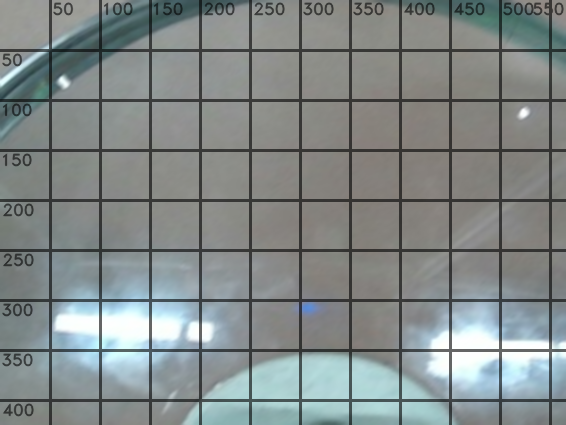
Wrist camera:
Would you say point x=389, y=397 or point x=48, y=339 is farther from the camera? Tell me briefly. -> Point x=48, y=339 is further.
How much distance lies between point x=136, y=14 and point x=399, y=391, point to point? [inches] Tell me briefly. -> Somewhere around 4.3 inches.
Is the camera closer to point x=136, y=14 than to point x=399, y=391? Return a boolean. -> false
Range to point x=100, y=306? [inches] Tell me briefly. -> It's 8.6 inches away.
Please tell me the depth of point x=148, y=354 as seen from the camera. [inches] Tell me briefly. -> I'd estimate 8.8 inches.
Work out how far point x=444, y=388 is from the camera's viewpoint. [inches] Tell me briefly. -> About 9.5 inches from the camera.
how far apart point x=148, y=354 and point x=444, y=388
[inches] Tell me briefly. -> About 3.8 inches.
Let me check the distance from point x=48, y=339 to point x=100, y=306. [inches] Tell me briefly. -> About 0.7 inches, straight-line.
